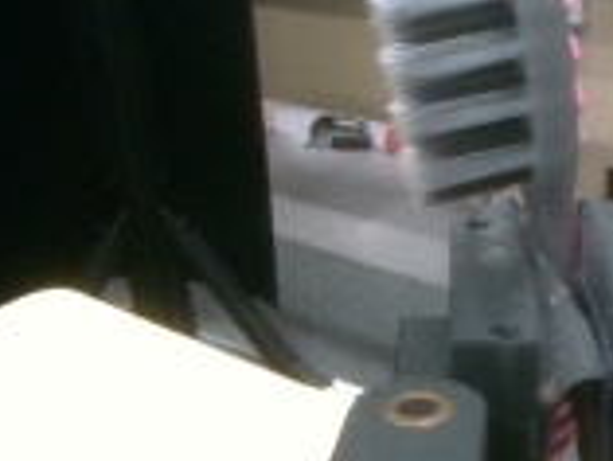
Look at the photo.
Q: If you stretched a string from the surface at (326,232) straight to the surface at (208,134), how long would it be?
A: ~2.5 ft
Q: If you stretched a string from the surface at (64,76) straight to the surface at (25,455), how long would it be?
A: ~3.5 ft
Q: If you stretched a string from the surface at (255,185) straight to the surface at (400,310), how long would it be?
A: ~1.7 ft
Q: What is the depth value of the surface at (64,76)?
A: ~4.8 ft
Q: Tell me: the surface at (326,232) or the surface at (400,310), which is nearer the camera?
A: the surface at (400,310)
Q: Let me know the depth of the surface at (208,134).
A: ~4.7 ft
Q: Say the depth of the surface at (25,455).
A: ~1.5 ft
